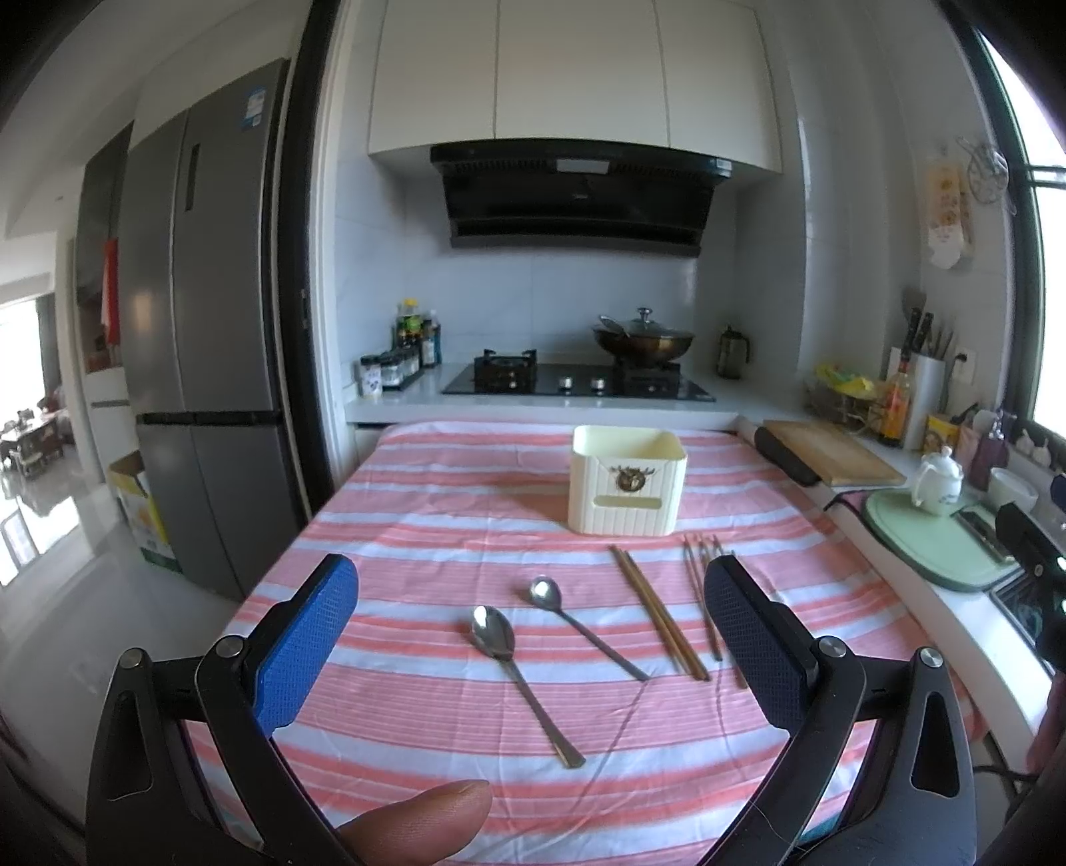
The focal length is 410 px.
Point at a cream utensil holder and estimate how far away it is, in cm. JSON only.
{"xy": [627, 473], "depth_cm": 54.1}
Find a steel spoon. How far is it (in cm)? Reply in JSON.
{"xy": [490, 629], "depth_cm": 38.6}
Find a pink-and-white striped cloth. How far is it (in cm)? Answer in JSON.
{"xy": [453, 515], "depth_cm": 62.7}
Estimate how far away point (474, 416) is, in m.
0.976
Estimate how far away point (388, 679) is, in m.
0.333
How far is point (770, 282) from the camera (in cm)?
110.8
